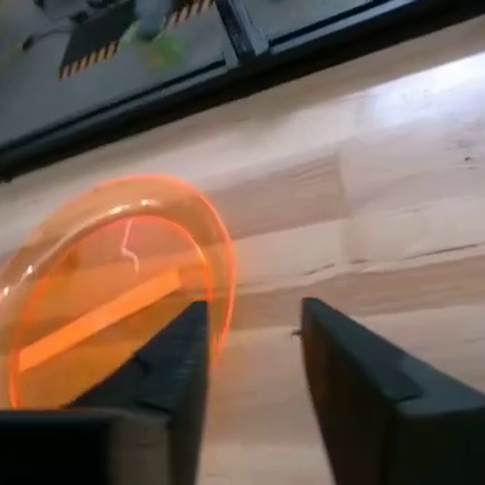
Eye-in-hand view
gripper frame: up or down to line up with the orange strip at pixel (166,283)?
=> down
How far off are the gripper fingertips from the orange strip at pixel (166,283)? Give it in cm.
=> 10.9
